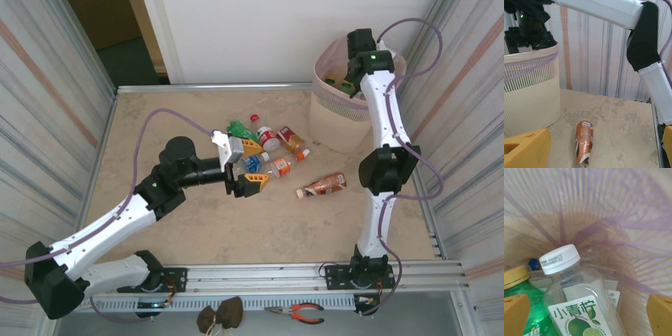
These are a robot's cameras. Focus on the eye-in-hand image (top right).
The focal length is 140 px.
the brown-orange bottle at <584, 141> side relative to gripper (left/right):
Left
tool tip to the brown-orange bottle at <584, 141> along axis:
222 mm
